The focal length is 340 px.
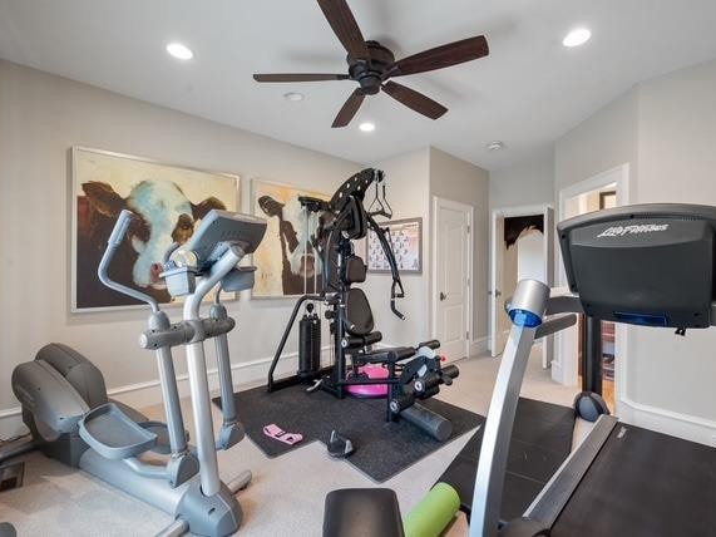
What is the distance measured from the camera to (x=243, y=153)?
12.1 ft

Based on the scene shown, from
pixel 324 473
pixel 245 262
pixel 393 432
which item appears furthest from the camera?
pixel 245 262

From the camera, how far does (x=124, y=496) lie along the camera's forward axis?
192cm

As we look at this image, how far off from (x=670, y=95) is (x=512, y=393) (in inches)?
113

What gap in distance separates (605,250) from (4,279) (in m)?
3.54

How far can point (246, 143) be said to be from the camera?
146 inches

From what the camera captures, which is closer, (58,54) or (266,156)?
(58,54)

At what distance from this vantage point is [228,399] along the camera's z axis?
6.17 feet

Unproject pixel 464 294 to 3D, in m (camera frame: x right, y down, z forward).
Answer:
(1.47, 0.36, 4.63)

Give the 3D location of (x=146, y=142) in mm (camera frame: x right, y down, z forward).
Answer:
(-1863, -1111, 3095)

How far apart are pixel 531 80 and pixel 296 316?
3.10 meters

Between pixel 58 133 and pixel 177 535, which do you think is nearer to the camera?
pixel 177 535

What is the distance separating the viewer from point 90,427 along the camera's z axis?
1823mm

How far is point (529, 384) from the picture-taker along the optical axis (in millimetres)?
3639

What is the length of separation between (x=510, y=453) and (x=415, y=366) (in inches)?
32.0

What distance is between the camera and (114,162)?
290 centimetres

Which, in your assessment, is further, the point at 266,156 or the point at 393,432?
the point at 266,156

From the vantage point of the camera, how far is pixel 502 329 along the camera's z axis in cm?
513

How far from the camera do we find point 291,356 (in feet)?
13.2

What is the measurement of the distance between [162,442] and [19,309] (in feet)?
5.13

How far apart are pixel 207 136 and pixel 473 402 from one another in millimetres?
3620

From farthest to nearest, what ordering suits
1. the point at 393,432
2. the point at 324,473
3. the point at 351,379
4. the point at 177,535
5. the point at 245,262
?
1. the point at 245,262
2. the point at 351,379
3. the point at 393,432
4. the point at 324,473
5. the point at 177,535

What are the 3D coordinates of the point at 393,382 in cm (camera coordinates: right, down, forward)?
(28, 89, 266)
